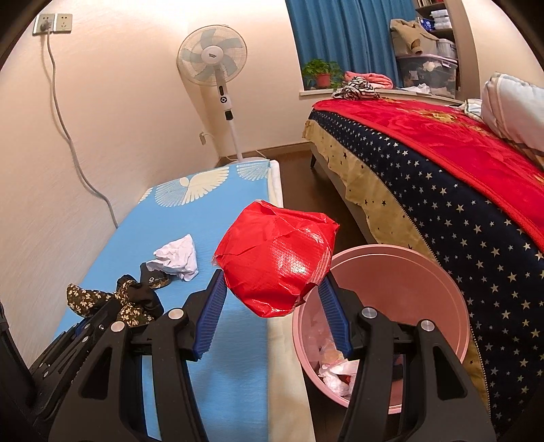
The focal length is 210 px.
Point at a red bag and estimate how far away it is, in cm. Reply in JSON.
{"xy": [274, 252], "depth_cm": 11.7}
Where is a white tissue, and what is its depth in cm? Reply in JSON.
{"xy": [176, 258], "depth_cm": 31.6}
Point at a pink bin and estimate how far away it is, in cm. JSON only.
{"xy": [393, 279], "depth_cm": 30.4}
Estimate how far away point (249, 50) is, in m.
1.137
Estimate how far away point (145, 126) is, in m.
0.658
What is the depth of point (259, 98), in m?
1.373
